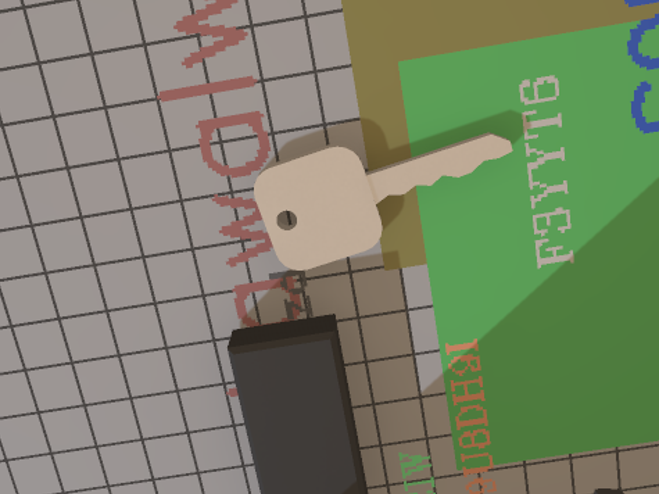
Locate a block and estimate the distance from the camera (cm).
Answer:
[301, 429], 16.0 cm

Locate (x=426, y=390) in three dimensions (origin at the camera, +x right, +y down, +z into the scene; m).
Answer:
(0.021, 0.030, 0.170)

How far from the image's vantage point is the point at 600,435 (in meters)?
0.173

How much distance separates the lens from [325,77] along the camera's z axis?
0.150m

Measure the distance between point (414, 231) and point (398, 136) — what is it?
1.9 centimetres

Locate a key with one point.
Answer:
[350,196]

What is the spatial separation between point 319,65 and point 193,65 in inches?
0.93

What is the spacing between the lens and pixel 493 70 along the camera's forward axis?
0.149 meters

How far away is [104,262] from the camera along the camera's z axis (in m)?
0.162

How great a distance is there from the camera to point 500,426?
17.2 centimetres

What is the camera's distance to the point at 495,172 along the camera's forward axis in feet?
0.509

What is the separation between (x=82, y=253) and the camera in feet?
0.528

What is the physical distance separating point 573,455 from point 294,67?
0.335ft

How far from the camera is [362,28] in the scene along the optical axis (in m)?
0.147

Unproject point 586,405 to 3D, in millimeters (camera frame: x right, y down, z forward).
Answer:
(55, 34, 170)
